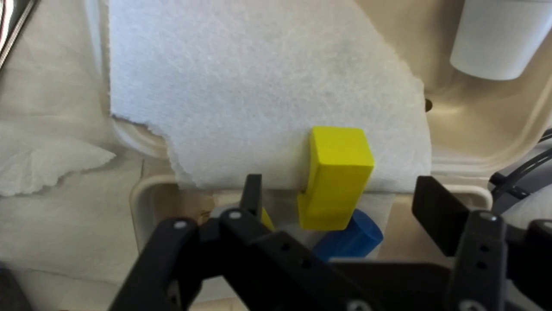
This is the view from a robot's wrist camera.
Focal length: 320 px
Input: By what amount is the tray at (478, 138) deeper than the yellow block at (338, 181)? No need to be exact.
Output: The depth gap between the yellow block at (338, 181) and the farther tray at (478, 138) is 3 centimeters.
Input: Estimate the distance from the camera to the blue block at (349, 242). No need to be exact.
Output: The distance between the lens and the blue block at (349, 242) is 21 centimeters.
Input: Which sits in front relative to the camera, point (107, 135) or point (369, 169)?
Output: Of point (107, 135) and point (369, 169), the camera is closer to point (369, 169).
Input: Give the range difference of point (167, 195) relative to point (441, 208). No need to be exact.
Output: Subtracting the depth of point (441, 208) from that of point (167, 195) gives 7 centimeters.
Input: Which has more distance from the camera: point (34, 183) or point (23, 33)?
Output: Seen from the camera, of point (23, 33) and point (34, 183) the further one is point (34, 183).
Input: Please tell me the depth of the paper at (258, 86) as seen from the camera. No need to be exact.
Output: The paper at (258, 86) sits 17 centimeters from the camera.
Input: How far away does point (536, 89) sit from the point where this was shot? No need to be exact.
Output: In camera coordinates, point (536, 89) has a depth of 18 centimeters.
